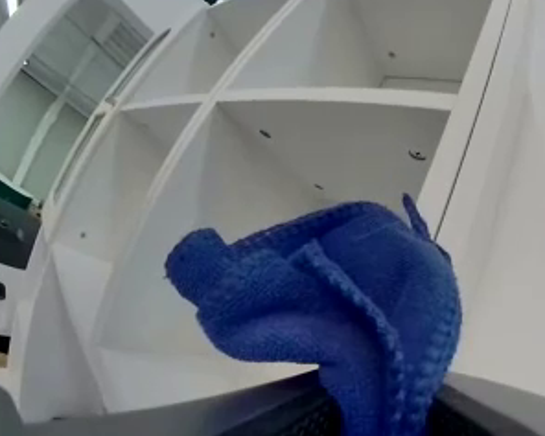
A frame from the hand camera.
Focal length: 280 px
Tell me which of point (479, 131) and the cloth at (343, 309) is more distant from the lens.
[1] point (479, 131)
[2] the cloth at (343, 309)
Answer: [1] point (479, 131)
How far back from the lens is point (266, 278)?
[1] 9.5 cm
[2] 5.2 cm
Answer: [1] 9.5 cm
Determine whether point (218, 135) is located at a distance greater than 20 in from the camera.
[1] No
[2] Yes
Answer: [1] No
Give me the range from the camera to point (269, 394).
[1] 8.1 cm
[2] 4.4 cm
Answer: [1] 8.1 cm
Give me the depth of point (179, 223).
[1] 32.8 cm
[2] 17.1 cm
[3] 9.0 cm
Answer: [1] 32.8 cm
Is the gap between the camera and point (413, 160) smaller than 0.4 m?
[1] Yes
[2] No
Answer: [1] Yes
